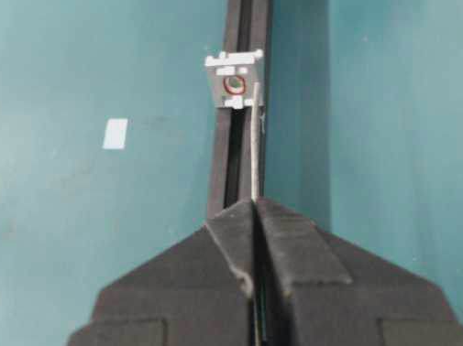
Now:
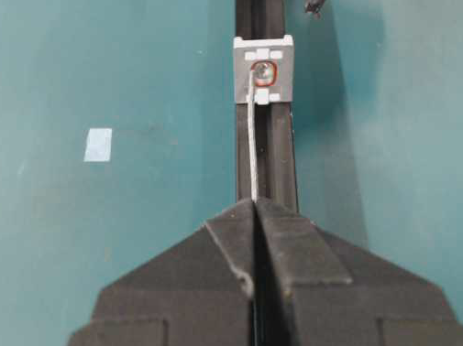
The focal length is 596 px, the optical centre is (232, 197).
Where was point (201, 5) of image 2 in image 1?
[211, 3]
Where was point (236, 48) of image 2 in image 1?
[207, 66]
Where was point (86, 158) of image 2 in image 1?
[105, 146]
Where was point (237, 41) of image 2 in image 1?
[208, 60]
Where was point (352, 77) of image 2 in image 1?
[338, 72]
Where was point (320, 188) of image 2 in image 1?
[297, 175]
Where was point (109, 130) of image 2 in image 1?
[125, 121]
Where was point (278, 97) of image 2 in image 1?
[251, 102]
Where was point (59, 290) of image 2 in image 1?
[77, 257]
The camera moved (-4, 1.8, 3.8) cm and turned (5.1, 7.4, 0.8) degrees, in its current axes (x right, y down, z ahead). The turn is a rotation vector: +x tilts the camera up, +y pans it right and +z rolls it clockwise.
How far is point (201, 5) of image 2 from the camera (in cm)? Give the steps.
Match in image 1: (211, 3)
Lens distortion: small
Without the rotation = (211, 3) rotated by (-5.1, -7.4, -0.8) degrees = (132, 59)
Disparity in x = 132 - 201 = -69 px
Pixels from centre = 132 - 232 = -100 px
Depth = (focal length * move right - pixels from centre * move ahead) / disparity = (596 * (-4) - (-100) * 3.8) / (-69) = (-2384 - (-380)) / (-69) = -2004 / (-69) = 29.0 cm
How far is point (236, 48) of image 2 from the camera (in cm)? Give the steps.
Match in image 1: (207, 66)
Lens distortion: small
Without the rotation = (207, 66) rotated by (-5.1, -7.4, -0.8) degrees = (129, 120)
Disparity in x = 129 - 236 = -107 px
Pixels from centre = 129 - 232 = -103 px
Depth = (focal length * move right - pixels from centre * move ahead) / disparity = (596 * (-4) - (-103) * 3.8) / (-107) = (-2384 - (-391.4)) / (-107) = -1992.6 / (-107) = 18.6 cm
